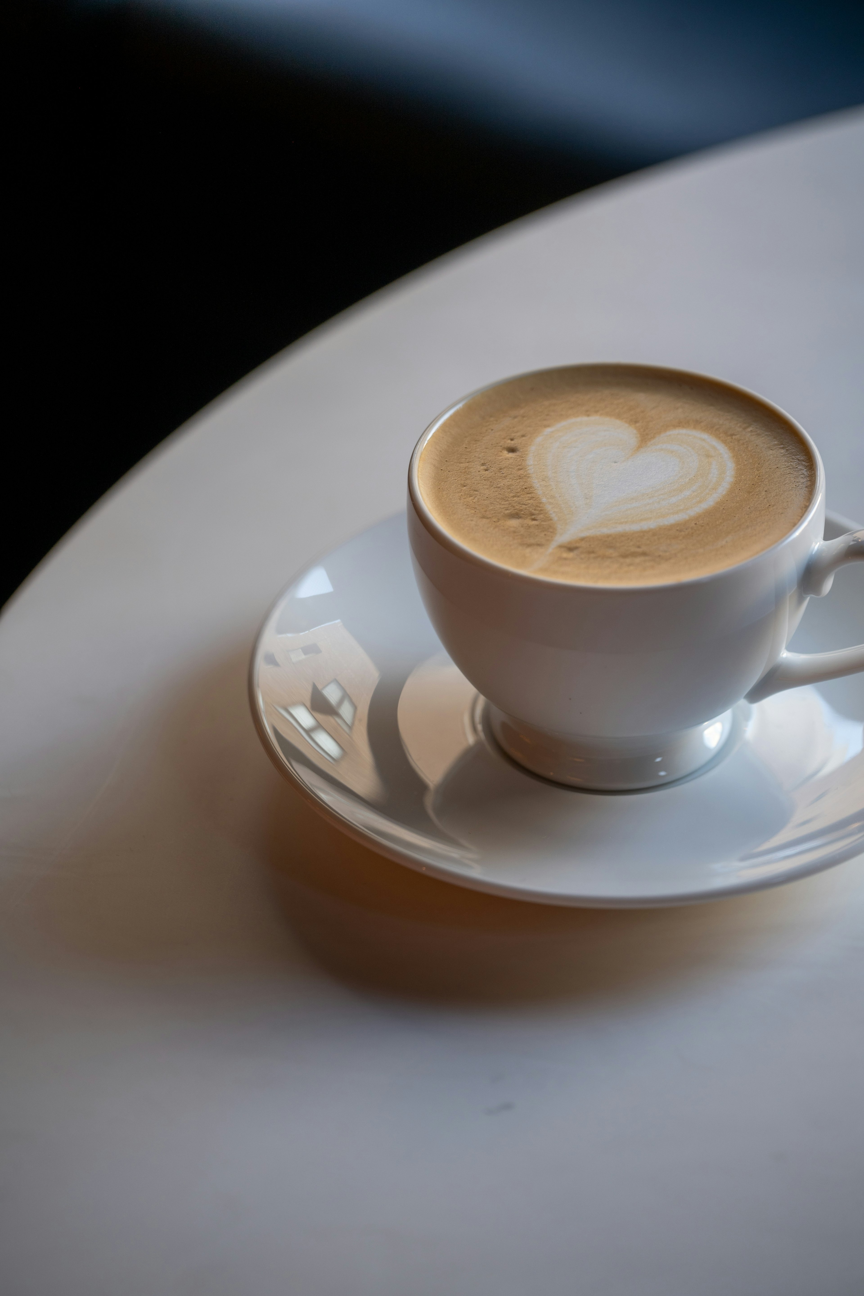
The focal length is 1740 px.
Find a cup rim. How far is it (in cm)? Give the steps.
Pixel: (595, 586)
Edge pixels: (408, 493), (824, 469)
Apparent size = sqrt((824 - 408)**2 + (493 - 469)**2) = 417 px
Actual size ~ 8.8 cm
Depth = focal length * actual size / apparent size = 1740 * 8.8 / 417 = 36.7 cm
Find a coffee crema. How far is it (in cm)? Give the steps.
Pixel: (615, 473)
Edge pixels: (417, 469), (814, 477)
Apparent size = sqrt((814 - 417)**2 + (477 - 469)**2) = 397 px
Actual size ~ 8.8 cm
Depth = focal length * actual size / apparent size = 1740 * 8.8 / 397 = 38.6 cm
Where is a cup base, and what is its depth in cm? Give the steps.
Pixel: (610, 754)
Edge pixels: (496, 741), (716, 754)
Apparent size = sqrt((716 - 496)**2 + (754 - 741)**2) = 220 px
Actual size ~ 4.9 cm
Depth = focal length * actual size / apparent size = 1740 * 4.9 / 220 = 38.8 cm
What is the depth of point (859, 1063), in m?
0.331
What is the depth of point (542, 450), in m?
0.396
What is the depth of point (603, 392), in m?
0.412
